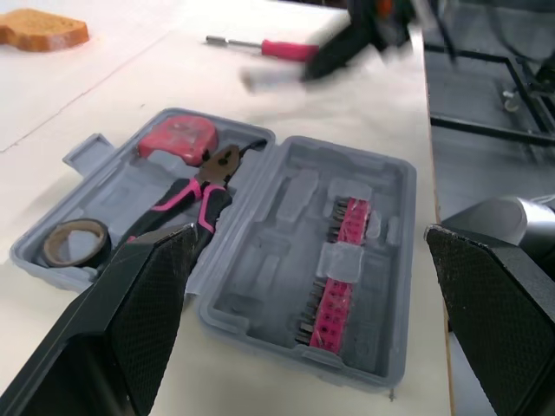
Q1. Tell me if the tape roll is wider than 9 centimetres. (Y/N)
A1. N

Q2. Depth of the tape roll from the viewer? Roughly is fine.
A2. approximately 23 centimetres

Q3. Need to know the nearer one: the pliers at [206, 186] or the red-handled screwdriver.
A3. the pliers

